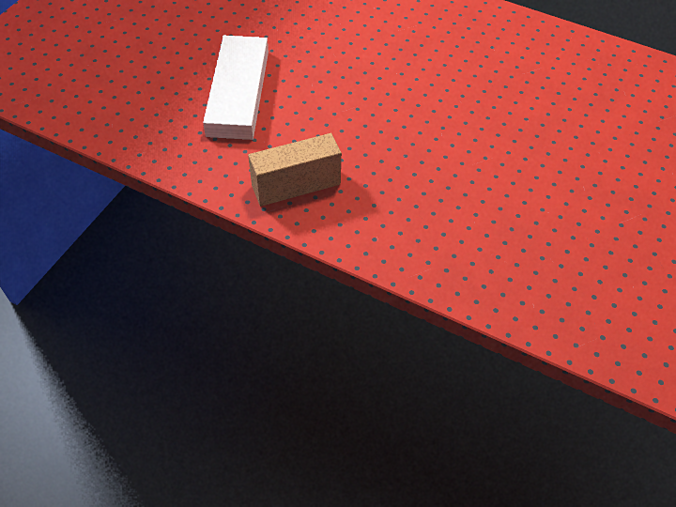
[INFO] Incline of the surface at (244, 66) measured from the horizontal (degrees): 0
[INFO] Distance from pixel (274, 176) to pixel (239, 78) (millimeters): 199
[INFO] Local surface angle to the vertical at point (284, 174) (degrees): 0
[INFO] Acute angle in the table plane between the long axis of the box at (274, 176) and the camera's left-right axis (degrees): 20
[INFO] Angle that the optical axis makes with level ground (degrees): 55
